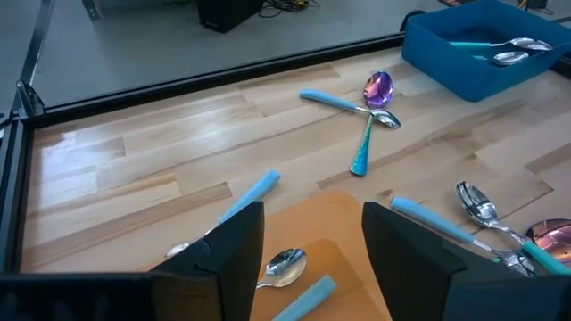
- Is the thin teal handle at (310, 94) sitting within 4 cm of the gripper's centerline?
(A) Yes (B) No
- (A)
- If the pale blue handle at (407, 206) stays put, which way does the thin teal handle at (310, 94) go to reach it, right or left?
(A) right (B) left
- (A)
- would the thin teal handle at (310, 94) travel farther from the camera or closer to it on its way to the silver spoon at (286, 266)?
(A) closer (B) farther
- (A)
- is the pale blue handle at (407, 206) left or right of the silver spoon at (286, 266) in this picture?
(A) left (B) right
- (B)
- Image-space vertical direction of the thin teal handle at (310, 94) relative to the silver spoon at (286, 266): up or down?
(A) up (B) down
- (A)
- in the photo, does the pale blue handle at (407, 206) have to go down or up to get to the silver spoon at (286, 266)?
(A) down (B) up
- (A)
